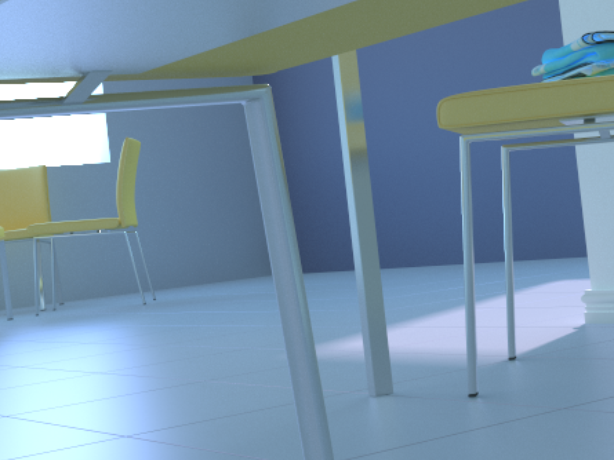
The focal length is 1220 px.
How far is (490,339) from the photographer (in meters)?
2.24

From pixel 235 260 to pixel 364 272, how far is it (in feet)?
17.4

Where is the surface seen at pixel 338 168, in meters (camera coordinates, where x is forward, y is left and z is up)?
(6.50, -0.16, 0.33)

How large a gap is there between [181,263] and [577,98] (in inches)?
209

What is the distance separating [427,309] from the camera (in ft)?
10.4

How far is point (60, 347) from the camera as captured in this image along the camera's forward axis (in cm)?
311

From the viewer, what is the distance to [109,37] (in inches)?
22.4

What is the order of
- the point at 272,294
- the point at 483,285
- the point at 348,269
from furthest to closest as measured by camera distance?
the point at 348,269 → the point at 272,294 → the point at 483,285

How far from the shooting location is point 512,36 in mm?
5439

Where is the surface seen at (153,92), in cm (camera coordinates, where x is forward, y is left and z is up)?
(75, 9, 8)

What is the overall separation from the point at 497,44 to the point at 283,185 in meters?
4.85

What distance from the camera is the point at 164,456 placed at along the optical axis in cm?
134

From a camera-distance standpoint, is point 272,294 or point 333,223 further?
point 333,223

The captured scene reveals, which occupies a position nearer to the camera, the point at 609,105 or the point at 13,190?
the point at 609,105

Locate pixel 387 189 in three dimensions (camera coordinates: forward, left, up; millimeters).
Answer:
(6203, -399, 205)

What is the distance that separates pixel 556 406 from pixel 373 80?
489cm

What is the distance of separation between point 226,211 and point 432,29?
1.72 m

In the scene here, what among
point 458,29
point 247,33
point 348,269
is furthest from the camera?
point 348,269

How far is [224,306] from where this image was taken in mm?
4279

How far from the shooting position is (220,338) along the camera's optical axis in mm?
2897

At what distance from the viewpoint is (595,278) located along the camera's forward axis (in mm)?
2351

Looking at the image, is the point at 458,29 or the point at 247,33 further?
the point at 458,29

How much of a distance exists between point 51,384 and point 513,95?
3.58ft
